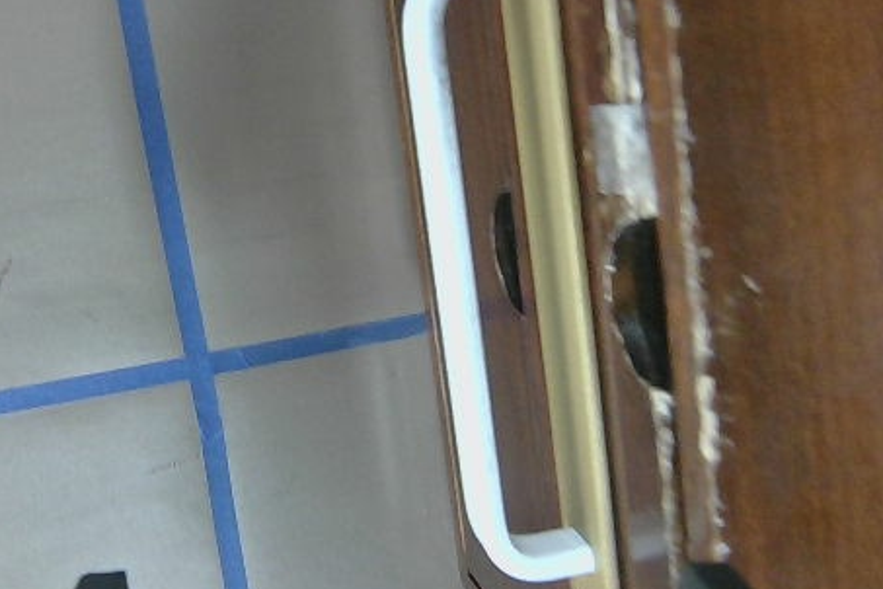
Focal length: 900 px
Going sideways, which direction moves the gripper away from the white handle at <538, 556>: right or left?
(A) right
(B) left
(B) left
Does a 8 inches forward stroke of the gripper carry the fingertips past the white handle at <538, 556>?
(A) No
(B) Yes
(B) Yes
